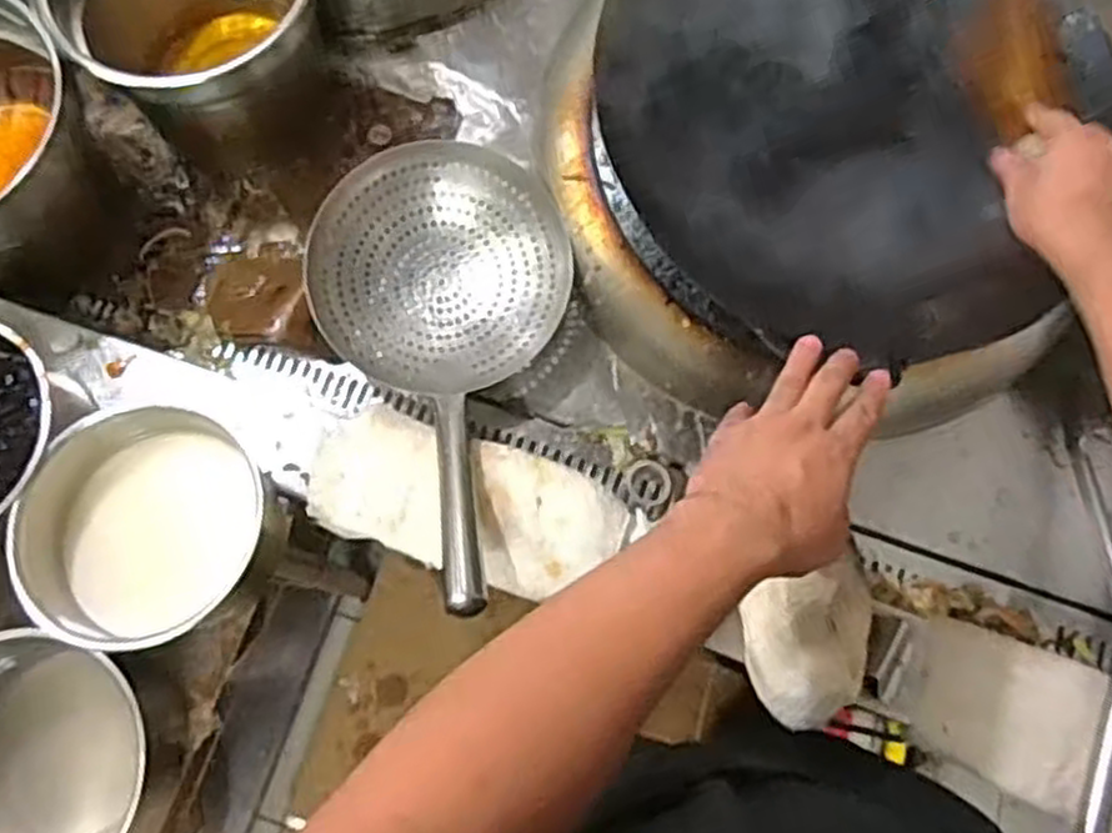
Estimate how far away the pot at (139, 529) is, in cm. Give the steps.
Edge pixels: (6, 529), (268, 529)
Actual size: about 19.9 cm
Size in pixels = 268 - 6 = 262 px
Focal length: about 910 px
Depth = focal length * actual size / size in pixels = 910 * 19.9 / 262 = 69.1 cm
